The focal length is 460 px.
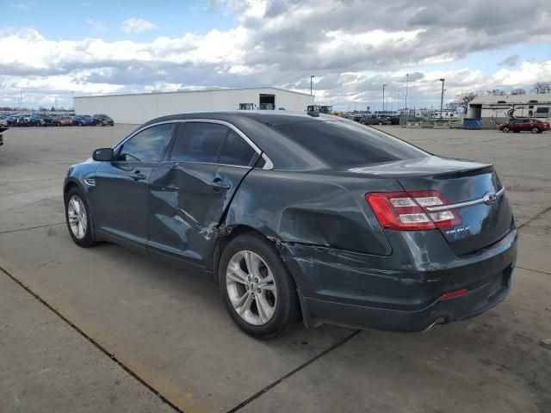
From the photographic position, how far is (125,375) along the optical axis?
9.32ft

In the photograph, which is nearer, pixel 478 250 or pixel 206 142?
pixel 478 250

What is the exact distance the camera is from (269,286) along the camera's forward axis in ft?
10.3

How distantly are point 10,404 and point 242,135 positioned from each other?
228 cm

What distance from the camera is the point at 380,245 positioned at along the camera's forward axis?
8.46ft

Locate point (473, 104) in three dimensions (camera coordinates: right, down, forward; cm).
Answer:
(3062, -1581, 7088)

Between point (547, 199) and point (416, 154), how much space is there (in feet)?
20.5

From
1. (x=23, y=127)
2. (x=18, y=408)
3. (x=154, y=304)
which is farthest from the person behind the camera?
(x=23, y=127)

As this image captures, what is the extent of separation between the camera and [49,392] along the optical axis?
267 centimetres

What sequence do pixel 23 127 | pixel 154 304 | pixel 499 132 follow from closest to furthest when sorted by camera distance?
pixel 154 304
pixel 499 132
pixel 23 127

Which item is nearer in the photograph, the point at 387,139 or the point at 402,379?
the point at 402,379

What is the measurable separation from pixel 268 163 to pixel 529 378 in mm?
2160

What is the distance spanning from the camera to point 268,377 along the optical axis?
283 centimetres

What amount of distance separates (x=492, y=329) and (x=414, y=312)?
1.26 meters

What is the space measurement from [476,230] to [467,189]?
0.25 meters

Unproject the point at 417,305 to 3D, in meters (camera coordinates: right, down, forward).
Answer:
(0.79, 0.55, 2.54)

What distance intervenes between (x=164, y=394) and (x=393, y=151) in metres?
2.41

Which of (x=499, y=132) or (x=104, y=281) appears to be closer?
(x=104, y=281)

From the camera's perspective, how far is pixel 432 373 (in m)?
2.88

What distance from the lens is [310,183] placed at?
2910 millimetres

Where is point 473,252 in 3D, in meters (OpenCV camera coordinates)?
(1.19, 0.28, 2.75)

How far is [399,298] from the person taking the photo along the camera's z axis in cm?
257

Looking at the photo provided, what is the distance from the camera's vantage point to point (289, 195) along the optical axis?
117 inches
